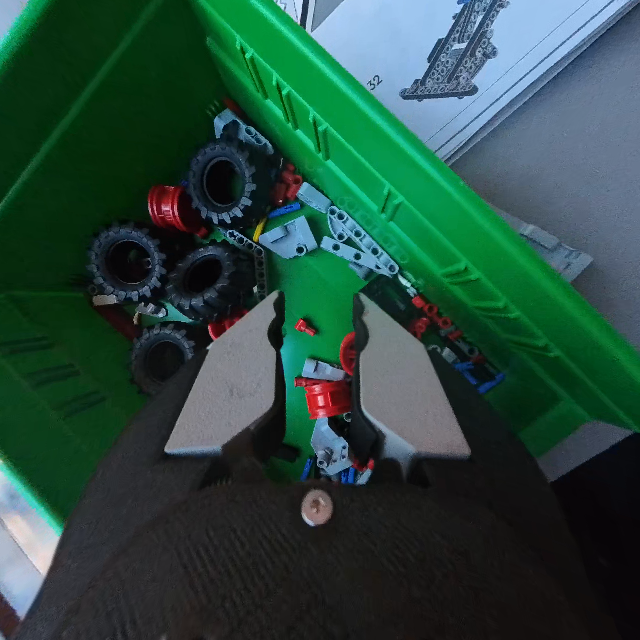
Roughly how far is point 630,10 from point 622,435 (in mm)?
269

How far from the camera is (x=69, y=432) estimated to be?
0.14m

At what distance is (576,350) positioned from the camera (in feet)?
0.33

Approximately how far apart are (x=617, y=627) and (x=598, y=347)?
0.38 metres

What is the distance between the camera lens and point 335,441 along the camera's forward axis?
0.19m

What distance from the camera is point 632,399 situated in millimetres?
98

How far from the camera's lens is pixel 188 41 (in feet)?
0.46

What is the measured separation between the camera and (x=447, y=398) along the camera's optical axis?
2.99 inches

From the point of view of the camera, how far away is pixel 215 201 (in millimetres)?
178

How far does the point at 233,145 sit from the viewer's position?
162 millimetres

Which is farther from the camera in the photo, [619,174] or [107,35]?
[619,174]

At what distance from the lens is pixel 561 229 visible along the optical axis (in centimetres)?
17.8

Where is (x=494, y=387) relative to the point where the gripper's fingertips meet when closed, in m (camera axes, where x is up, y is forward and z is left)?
(-0.061, 0.029, -0.118)

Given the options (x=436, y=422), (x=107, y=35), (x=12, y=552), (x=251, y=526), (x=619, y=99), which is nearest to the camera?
(x=251, y=526)

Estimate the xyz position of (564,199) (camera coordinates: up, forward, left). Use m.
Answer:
(0.079, 0.177, -0.161)

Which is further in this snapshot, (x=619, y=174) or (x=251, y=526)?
(x=619, y=174)

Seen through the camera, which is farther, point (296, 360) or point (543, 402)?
point (296, 360)

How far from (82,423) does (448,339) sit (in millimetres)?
224

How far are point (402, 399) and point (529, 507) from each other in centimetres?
3.2

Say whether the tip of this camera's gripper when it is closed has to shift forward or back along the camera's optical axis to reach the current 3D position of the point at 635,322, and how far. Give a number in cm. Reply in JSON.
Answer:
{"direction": "forward", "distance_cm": 2.5}

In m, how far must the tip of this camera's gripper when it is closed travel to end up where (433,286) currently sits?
0.07

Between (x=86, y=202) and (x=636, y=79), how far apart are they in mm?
347

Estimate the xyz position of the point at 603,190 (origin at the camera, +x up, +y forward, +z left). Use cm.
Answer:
(8.4, 17.4, -18.4)

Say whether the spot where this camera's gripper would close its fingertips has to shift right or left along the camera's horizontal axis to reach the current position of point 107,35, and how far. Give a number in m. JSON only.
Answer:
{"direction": "left", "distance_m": 0.093}

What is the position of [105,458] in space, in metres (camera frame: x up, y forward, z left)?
(-0.031, 0.061, 0.049)

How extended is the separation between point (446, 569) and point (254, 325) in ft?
0.28

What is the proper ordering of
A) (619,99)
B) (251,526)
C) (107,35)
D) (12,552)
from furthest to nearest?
(12,552) > (619,99) > (107,35) > (251,526)
